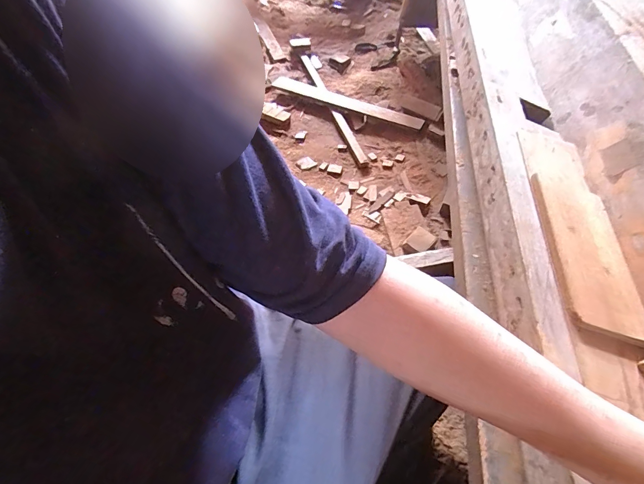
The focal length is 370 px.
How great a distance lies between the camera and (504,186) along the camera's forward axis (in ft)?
1.542

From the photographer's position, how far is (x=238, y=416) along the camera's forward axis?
372 mm

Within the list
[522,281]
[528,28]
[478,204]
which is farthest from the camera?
[528,28]

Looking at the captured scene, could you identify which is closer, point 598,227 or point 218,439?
point 218,439

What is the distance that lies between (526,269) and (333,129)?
800mm

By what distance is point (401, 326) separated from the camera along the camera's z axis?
26.7cm

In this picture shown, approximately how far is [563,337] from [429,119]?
29.45 inches

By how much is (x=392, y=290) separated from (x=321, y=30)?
1429 millimetres

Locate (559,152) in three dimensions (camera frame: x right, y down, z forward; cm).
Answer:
(34.3, -12.9, 53.2)

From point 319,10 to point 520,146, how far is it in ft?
3.885

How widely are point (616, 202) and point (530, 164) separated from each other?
12.0 centimetres

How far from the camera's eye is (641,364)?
37.9cm

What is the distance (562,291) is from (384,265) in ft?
0.759

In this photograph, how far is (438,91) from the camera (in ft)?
3.403

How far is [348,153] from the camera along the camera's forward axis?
1021 millimetres

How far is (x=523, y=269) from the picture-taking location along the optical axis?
40.0 centimetres

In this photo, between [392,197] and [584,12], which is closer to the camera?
[584,12]

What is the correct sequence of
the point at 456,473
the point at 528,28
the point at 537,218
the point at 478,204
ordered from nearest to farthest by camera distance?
the point at 537,218
the point at 478,204
the point at 456,473
the point at 528,28

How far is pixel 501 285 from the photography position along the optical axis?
42.7 cm

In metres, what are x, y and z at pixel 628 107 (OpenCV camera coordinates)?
(0.425, -0.186, 0.512)

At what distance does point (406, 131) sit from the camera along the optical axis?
3.327 ft

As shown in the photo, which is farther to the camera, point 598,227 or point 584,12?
point 584,12

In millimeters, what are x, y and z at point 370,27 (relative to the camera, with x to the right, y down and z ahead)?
(174, -765, 1320)
